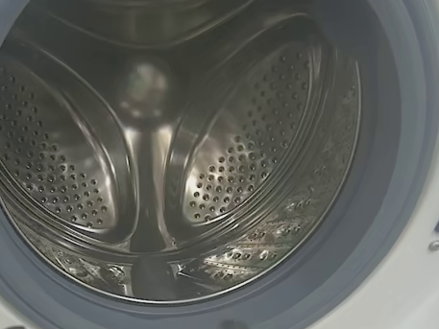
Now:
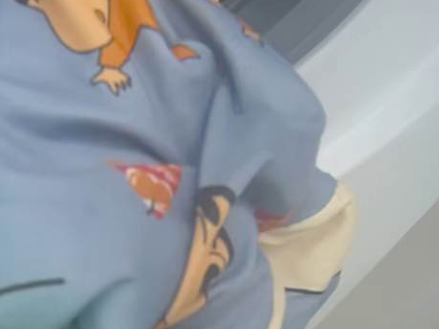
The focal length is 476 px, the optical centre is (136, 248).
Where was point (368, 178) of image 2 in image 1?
out of view
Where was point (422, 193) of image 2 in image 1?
out of view
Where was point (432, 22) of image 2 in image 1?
[418, 287]
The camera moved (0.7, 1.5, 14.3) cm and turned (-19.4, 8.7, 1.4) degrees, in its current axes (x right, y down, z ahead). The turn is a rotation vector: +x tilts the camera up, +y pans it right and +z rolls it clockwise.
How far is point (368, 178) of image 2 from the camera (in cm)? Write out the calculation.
Match in image 1: out of view, so can't triangulate
Depth ≈ 30.1 cm
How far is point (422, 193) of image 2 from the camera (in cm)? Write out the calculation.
Match in image 1: out of view, so can't triangulate
Depth ≈ 32.5 cm
